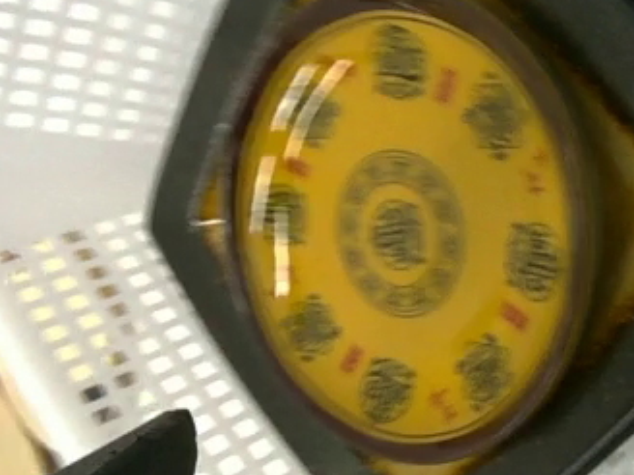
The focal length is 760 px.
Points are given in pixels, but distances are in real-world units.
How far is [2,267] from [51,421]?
0.229 feet

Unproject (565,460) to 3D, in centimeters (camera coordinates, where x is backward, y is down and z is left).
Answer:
(-21.0, 6.5, -7.2)

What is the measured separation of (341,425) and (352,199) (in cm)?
8.0

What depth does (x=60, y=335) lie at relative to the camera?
31.1 cm

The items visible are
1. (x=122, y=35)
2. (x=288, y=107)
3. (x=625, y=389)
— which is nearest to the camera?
(x=625, y=389)

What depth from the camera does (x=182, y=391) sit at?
1.008ft

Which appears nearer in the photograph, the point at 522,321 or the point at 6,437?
the point at 522,321

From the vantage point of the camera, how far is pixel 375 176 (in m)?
0.250

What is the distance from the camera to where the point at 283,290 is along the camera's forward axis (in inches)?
11.26

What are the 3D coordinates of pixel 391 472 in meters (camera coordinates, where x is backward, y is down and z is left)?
(-0.259, 0.082, -0.026)

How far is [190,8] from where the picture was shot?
0.327 metres

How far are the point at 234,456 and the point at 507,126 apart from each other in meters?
0.165

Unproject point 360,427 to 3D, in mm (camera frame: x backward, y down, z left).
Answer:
(-262, 67, -15)

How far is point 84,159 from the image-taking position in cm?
35.2

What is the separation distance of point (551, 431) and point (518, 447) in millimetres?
13

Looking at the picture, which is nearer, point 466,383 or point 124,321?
point 466,383

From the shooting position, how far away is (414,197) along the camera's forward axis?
0.240 meters

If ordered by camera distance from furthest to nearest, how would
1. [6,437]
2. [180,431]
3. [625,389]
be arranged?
[6,437]
[625,389]
[180,431]

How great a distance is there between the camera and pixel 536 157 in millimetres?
206

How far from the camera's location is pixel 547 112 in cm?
20.1

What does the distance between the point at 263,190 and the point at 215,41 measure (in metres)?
0.056

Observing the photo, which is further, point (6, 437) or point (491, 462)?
point (6, 437)

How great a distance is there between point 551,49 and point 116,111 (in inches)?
8.11
